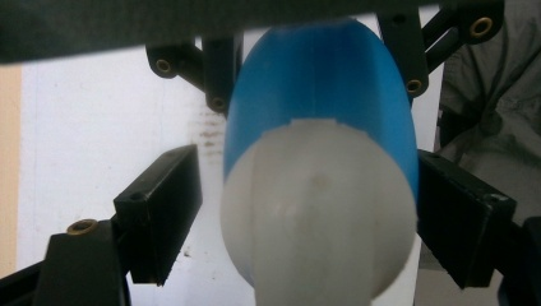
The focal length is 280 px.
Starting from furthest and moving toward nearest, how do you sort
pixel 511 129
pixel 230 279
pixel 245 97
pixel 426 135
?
1. pixel 511 129
2. pixel 230 279
3. pixel 426 135
4. pixel 245 97

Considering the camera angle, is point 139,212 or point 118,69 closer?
point 139,212

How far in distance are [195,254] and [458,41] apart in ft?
1.073

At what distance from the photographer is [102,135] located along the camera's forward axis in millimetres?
341

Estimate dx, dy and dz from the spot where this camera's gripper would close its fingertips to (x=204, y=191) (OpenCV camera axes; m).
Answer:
(-0.086, 0.037, 0.208)

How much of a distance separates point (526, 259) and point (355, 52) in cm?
6.5

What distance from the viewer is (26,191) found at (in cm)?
36.5

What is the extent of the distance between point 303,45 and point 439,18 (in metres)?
0.035

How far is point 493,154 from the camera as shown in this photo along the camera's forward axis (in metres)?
0.373

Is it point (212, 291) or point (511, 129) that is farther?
point (511, 129)

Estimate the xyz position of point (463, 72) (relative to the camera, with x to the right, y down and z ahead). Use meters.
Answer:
(0.265, -0.112, 0.377)

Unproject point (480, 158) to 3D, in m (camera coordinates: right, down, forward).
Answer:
(0.292, 0.008, 0.383)

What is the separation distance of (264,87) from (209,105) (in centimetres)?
3.0

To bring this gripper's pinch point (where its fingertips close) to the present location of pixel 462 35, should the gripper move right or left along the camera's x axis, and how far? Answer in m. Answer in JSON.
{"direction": "right", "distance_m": 0.037}

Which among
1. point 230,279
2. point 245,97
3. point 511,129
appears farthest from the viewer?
point 511,129

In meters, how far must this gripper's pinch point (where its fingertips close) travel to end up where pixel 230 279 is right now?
0.257

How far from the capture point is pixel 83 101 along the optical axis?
1.127ft

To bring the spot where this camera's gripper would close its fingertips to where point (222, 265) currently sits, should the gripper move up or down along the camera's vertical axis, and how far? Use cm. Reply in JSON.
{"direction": "down", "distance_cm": 12.4}

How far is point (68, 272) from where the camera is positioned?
0.063m

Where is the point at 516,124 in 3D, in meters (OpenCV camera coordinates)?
(0.314, -0.037, 0.352)

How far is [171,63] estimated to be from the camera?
78 mm

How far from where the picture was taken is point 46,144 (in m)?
0.356

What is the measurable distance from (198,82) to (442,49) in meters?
0.070

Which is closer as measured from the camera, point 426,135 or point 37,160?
point 426,135

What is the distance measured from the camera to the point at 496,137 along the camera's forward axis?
363 mm

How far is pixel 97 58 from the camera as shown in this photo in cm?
33.7

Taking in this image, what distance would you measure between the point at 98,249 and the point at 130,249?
1.4cm
